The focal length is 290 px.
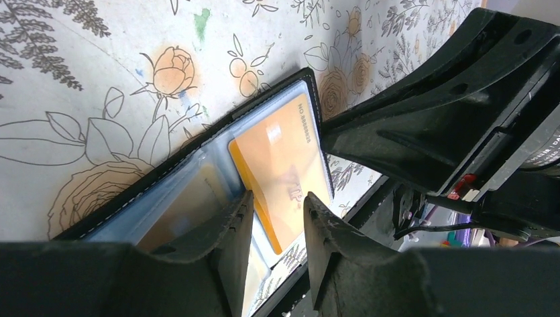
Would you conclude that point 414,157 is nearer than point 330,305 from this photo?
No

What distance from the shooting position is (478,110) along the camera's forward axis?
5.97 inches

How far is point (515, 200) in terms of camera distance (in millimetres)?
307

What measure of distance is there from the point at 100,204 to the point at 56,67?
4.6 centimetres

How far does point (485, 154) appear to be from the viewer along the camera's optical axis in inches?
6.25

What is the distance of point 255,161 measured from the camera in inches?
5.70

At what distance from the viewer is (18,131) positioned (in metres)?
0.081

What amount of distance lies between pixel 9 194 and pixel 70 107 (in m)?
0.030

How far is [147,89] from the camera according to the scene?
10.5cm

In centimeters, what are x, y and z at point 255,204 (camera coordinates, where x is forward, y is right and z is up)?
(15.3, -1.3, -2.5)

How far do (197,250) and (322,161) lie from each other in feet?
0.416

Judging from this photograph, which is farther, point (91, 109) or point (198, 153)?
point (198, 153)

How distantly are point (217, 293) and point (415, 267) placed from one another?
4.9 centimetres

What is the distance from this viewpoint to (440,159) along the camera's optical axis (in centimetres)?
16.4

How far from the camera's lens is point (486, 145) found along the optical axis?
15.4cm

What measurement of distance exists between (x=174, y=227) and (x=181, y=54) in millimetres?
71

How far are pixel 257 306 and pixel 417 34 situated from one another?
0.288 metres

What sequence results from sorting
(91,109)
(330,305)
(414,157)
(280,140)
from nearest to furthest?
(330,305) < (91,109) < (280,140) < (414,157)

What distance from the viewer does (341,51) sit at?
0.193 m

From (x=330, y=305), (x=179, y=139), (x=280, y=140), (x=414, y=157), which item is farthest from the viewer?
(x=414, y=157)

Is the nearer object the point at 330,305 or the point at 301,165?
the point at 330,305

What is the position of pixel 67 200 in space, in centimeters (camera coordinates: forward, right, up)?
(9.3, -6.9, -1.4)

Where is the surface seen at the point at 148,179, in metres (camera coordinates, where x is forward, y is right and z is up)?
(0.111, -0.051, -0.008)
